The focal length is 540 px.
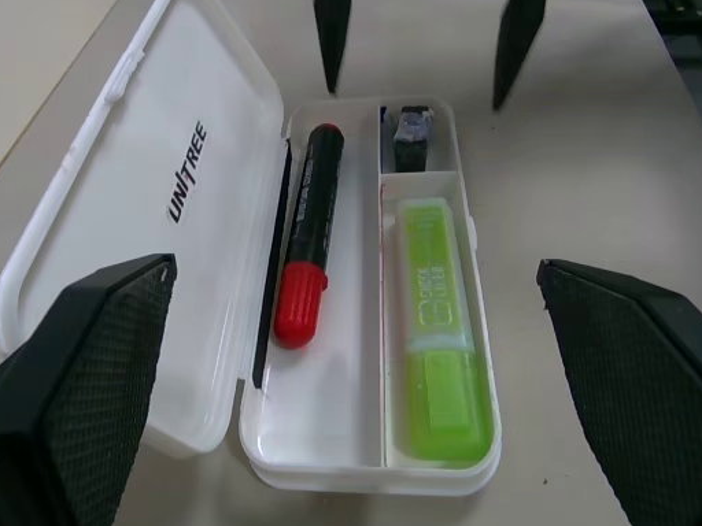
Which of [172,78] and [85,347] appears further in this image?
[172,78]

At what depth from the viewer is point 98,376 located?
68 mm

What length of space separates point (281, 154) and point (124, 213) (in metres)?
0.115

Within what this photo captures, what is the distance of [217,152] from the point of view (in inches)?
8.60

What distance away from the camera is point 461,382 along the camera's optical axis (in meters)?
0.191

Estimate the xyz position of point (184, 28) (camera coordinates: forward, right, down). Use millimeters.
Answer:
(212, -67, -95)

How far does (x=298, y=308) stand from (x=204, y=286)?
1.42 inches

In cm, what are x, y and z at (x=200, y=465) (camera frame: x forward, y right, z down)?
(18.4, -5.1, 6.9)

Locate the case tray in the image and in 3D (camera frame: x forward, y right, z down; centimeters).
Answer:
[368, 458], at (18.0, 0.5, 6.4)

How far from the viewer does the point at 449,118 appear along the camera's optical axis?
0.900 feet

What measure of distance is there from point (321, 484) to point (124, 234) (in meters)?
0.100

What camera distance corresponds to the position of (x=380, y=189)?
0.802 ft

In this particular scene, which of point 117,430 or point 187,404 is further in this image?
point 187,404

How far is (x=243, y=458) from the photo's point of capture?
0.608 ft

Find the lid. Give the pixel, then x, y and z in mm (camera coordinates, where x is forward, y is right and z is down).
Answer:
(147, 196), at (172, -66, -22)

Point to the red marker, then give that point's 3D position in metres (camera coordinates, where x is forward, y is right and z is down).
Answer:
(307, 230), at (0.227, -0.018, -0.014)

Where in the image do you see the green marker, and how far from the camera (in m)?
(436, 311), 0.210 m

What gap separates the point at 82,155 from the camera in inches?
5.75

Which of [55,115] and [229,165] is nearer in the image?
[229,165]

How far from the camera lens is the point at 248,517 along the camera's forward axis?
172mm

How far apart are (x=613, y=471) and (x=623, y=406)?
1.1 centimetres
